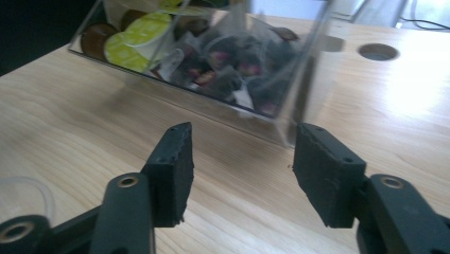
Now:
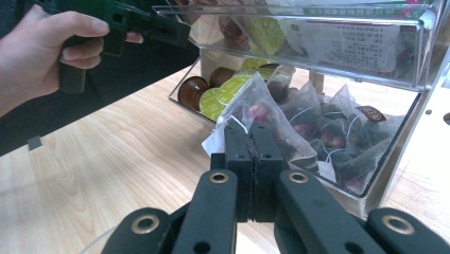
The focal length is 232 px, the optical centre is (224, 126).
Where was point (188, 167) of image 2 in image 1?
[107, 129]
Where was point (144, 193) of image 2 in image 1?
[53, 164]
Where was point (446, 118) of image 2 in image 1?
[360, 51]
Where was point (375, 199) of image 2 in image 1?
[297, 127]
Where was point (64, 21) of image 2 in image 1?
out of view
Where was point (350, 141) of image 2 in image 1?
[266, 66]
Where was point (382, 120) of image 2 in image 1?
[295, 38]
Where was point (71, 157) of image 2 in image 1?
out of view
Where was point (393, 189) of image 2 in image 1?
[315, 119]
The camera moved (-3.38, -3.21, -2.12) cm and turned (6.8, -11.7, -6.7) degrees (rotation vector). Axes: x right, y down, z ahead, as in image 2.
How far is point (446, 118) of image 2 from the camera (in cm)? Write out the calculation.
Same point in image 1: (360, 51)
Lens distortion: small
Without the rotation = (360, 51) rotated by (-6.8, 11.7, 6.7) degrees = (436, 92)
Parallax in y = 92 - 118 = -26 px
Pixels from centre = 92 - 126 = -34 px
Depth = (focal length * move down - pixels from centre * move ahead) / parallax = (232 * (-3.21) - (-34) * (-2.12)) / (-26) = (-744.72 - 72.08) / (-26) = -816.8 / (-26) = 31.4 cm
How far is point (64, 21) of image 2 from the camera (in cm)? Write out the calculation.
Same point in image 1: out of view, so can't triangulate
Depth ~ 19.3 cm
